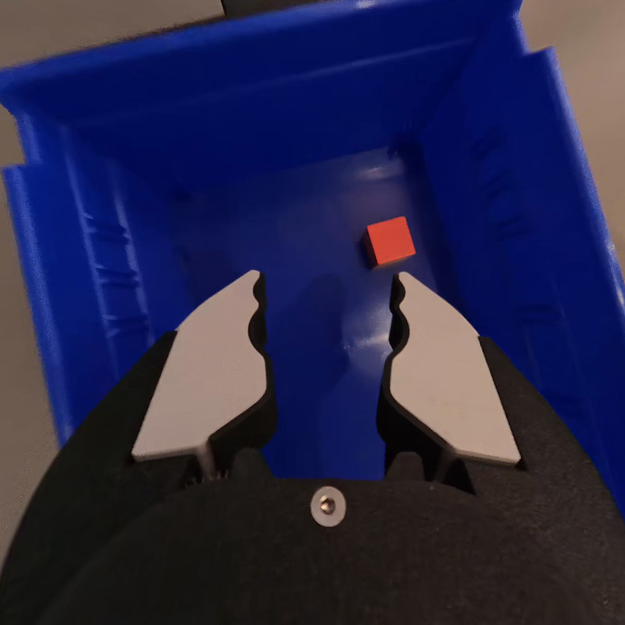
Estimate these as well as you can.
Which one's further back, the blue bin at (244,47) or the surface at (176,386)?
The blue bin at (244,47)

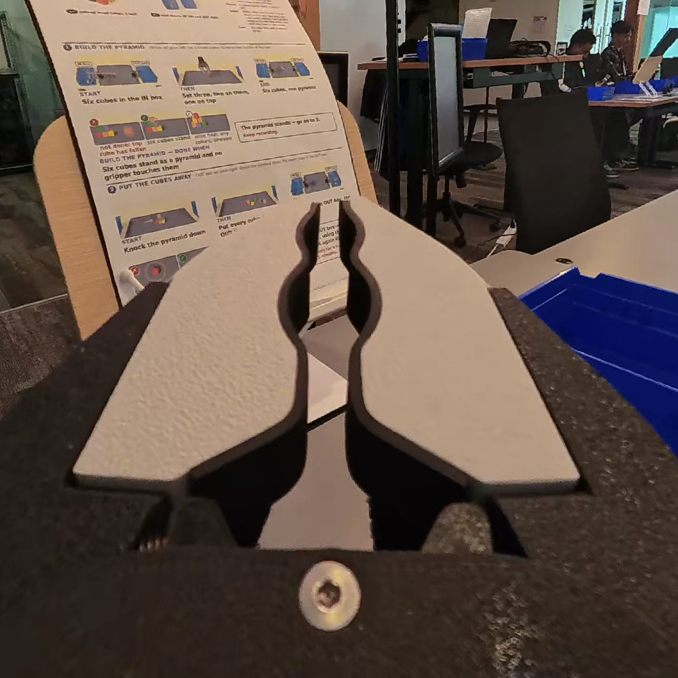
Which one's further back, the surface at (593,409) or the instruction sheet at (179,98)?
The instruction sheet at (179,98)

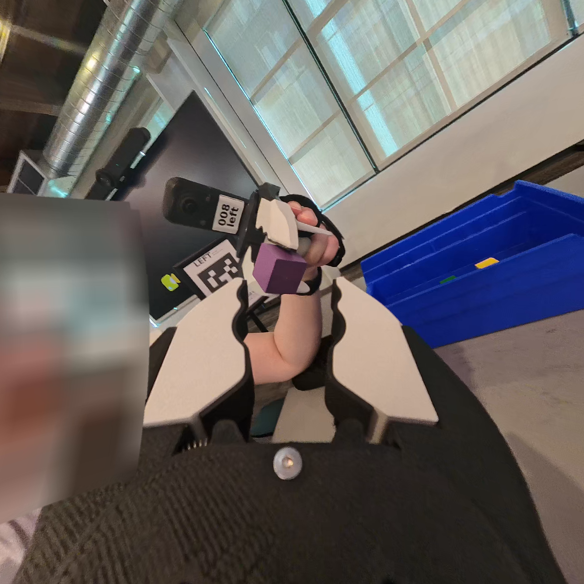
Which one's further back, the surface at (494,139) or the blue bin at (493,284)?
The surface at (494,139)

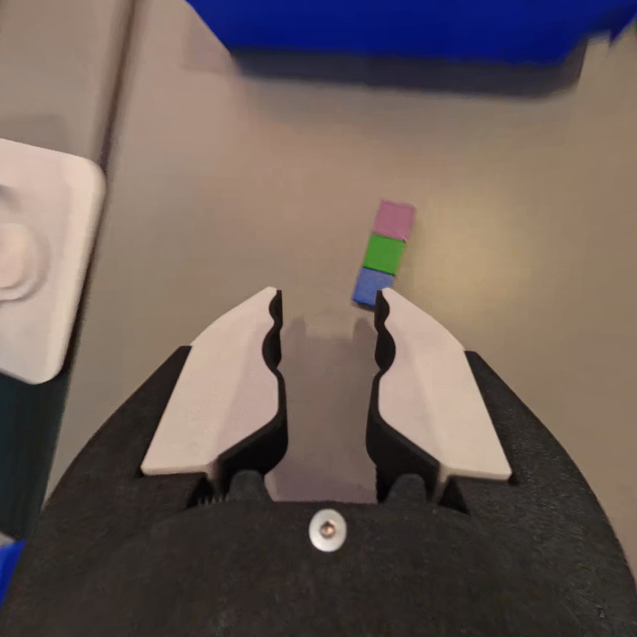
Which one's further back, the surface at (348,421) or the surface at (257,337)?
The surface at (348,421)

